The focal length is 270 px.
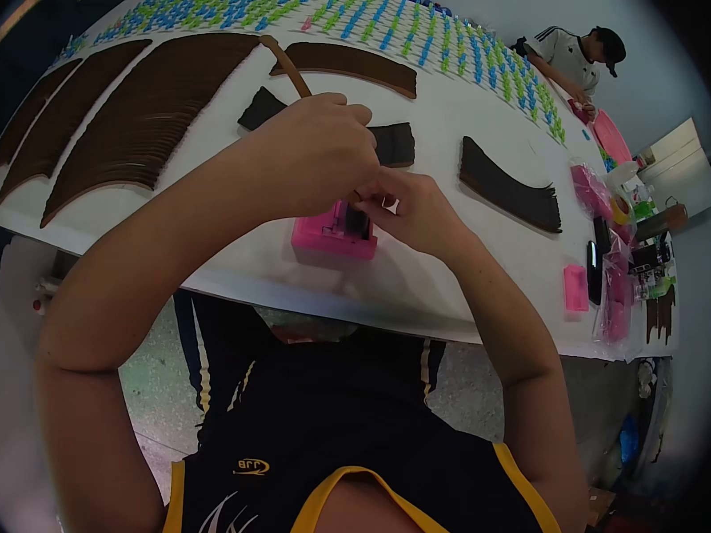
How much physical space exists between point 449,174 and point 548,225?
273 millimetres

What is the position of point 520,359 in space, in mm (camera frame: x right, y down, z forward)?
(205, 111, 274)

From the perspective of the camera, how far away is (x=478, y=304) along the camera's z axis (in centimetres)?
30.9

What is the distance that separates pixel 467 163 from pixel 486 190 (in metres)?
0.06

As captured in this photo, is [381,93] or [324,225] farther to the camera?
[381,93]

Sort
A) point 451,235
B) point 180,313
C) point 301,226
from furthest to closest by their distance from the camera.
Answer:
point 180,313, point 301,226, point 451,235

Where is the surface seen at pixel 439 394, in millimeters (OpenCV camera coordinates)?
(380, 559, 1071)

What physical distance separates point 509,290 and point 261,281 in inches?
12.89

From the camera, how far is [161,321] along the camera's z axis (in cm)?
86.8

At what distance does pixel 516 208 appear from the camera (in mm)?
474

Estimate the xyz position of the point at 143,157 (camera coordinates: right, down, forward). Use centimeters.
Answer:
(-33.8, -18.2, 31.5)

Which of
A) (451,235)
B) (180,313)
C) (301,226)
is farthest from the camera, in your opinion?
(180,313)

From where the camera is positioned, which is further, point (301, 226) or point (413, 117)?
point (413, 117)

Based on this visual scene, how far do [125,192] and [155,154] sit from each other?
3.10 inches

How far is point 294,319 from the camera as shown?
3.486 ft

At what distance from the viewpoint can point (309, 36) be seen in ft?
1.54

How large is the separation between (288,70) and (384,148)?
0.807 feet

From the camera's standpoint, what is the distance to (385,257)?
38.6cm

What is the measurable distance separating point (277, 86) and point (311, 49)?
16.9cm

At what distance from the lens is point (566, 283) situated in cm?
47.1

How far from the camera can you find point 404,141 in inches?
17.20

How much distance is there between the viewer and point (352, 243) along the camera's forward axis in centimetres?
35.0

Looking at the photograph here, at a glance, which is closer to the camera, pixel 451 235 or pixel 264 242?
pixel 451 235
